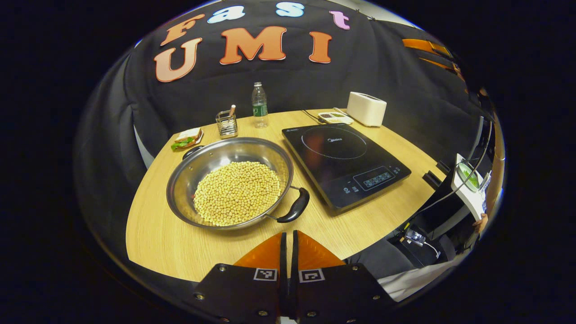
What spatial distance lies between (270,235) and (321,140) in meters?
0.319

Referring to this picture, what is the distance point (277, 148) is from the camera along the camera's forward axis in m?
0.332

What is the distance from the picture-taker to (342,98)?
85.5 centimetres

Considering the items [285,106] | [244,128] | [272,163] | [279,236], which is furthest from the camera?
[285,106]

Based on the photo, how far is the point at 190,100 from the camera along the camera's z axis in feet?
2.095

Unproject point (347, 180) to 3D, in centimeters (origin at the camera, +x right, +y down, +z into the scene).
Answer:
(12.6, 3.8, 28.3)

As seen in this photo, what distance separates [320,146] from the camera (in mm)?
389

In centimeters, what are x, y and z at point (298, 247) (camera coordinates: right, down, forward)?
(1.0, 8.7, 11.3)

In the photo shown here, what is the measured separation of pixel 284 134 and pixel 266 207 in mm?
263

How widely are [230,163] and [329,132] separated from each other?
330mm

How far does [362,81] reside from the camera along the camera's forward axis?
0.675 meters

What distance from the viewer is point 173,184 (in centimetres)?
24.4

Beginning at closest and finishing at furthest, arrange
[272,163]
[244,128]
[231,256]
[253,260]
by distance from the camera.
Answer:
[253,260], [231,256], [272,163], [244,128]

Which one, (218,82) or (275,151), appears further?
(218,82)

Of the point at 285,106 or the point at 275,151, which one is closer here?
the point at 275,151

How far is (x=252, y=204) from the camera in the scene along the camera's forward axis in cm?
29.1

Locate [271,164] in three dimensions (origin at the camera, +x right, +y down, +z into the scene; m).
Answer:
(-0.040, 0.001, 0.356)

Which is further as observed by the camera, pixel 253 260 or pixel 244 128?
pixel 244 128

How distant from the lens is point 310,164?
328 mm

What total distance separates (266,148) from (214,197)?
18.6cm

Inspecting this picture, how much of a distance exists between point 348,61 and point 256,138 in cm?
80.5

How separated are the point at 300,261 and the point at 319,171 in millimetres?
237

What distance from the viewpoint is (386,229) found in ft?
0.738
